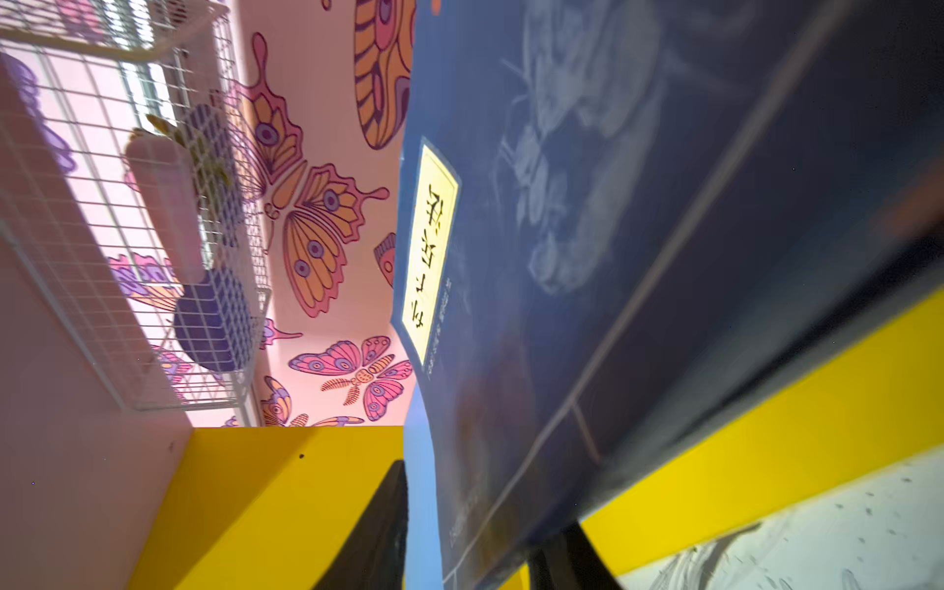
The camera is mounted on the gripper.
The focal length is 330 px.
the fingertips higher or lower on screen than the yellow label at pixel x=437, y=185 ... lower
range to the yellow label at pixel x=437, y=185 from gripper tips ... 10 centimeters
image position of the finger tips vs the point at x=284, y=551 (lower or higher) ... higher
